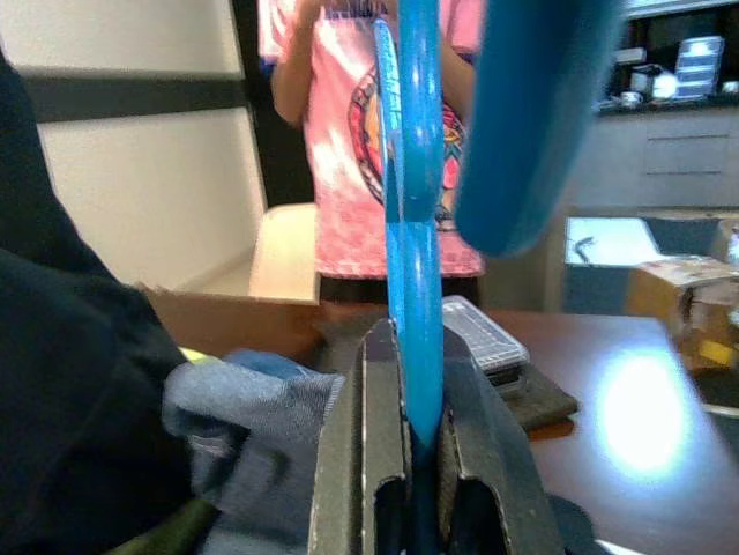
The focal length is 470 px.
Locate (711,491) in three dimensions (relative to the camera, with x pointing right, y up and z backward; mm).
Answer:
(268, -172, -366)

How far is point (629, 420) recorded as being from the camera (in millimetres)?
446

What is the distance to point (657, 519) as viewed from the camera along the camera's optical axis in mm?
350

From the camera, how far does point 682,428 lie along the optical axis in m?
0.427

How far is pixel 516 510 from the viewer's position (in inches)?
2.45

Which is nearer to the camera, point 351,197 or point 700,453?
point 700,453

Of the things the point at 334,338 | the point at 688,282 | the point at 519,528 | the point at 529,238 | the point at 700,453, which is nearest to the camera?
the point at 519,528

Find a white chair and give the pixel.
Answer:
[283,253]

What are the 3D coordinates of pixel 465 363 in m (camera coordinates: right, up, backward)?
(0.018, -0.017, -0.086)

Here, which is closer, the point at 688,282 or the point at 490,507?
the point at 490,507

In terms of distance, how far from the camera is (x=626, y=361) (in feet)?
1.744

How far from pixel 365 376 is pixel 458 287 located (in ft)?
2.589

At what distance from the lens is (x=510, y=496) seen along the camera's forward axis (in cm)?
6.4

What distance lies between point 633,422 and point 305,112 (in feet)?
2.495

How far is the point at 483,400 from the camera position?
0.255ft

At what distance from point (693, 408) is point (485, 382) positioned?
1.570 ft

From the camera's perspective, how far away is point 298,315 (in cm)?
77.2

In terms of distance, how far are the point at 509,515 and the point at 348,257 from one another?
2.575ft
